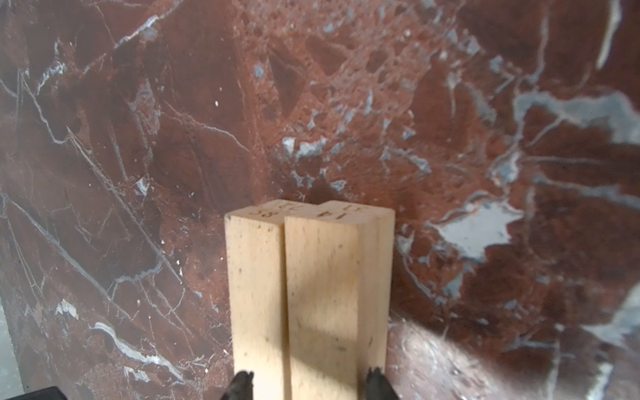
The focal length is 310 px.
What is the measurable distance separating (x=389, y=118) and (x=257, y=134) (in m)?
0.056

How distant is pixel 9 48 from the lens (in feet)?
0.802

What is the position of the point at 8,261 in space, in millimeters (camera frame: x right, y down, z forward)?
(-360, 66, 345)

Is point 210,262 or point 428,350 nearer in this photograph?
point 428,350

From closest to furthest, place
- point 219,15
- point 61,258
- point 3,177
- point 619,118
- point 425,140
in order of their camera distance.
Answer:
1. point 619,118
2. point 425,140
3. point 219,15
4. point 61,258
5. point 3,177

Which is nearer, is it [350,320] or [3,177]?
[350,320]

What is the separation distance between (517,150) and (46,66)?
0.951 feet

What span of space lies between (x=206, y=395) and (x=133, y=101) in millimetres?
166

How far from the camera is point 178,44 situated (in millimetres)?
146

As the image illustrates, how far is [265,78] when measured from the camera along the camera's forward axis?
12.5 centimetres

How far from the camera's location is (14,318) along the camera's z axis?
0.376m

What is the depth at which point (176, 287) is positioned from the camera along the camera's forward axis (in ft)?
0.596

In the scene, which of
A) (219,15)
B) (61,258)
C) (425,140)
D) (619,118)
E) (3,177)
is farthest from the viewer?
(3,177)

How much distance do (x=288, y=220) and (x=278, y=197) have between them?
0.039 metres

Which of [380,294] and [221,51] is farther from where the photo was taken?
[221,51]

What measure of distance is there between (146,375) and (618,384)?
0.835 feet

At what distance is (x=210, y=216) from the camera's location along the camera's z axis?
0.512 ft

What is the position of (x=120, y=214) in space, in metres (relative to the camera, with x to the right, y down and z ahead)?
(-0.131, 0.009, 0.200)

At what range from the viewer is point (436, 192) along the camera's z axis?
0.331 ft

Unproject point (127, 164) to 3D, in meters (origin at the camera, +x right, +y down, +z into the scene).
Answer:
(-0.117, -0.020, 0.186)

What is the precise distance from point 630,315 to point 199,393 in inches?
8.03

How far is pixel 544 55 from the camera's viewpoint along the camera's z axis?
0.271 feet

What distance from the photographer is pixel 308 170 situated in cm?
12.3
